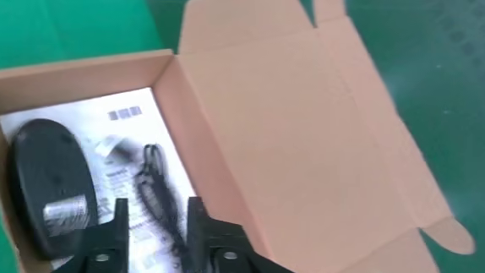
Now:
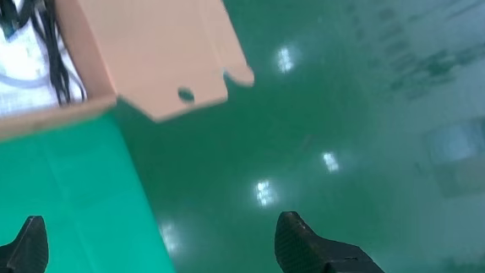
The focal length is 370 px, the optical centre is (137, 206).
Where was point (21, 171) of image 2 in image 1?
out of view
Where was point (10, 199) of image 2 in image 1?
out of view
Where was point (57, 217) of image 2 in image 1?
out of view
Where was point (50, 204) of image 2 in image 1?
out of view
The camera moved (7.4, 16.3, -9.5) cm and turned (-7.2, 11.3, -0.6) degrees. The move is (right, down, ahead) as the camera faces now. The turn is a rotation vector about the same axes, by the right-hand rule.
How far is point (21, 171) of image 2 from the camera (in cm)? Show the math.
Same point in image 1: out of view, so can't triangulate
Depth by eye ≈ 38.1 cm
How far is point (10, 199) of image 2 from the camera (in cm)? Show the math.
Same point in image 1: out of view, so can't triangulate
Depth by eye ≈ 36.9 cm
